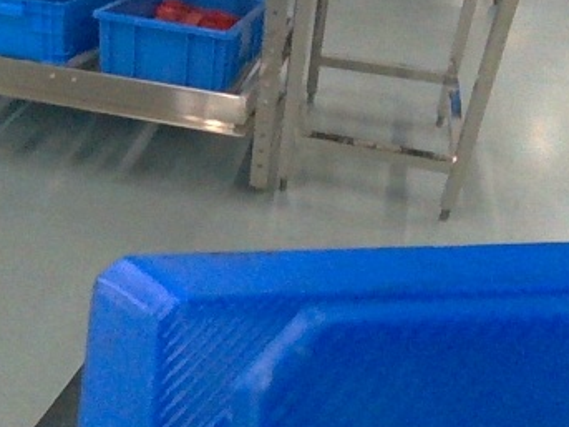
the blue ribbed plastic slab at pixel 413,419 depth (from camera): 6 cm
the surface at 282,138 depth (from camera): 185 cm
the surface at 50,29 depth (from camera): 165 cm
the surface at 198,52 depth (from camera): 158 cm
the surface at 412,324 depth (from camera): 7 cm
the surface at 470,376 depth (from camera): 6 cm
